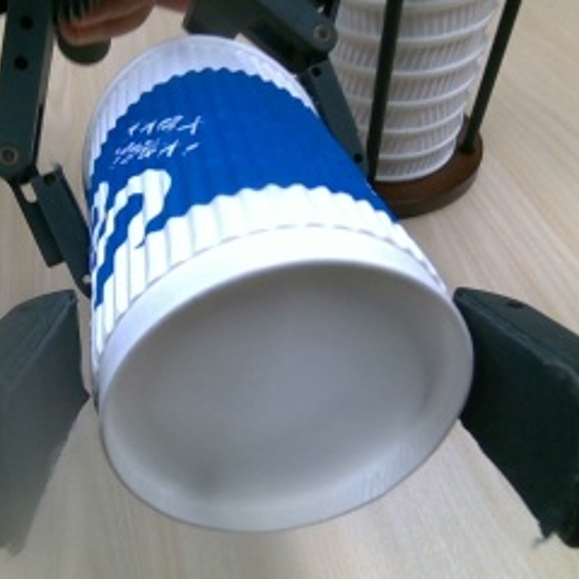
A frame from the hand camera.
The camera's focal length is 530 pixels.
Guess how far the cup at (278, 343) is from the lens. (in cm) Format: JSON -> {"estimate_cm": 8.1}
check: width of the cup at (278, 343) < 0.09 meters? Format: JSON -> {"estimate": true}
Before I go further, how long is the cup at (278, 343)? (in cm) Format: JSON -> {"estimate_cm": 10.1}
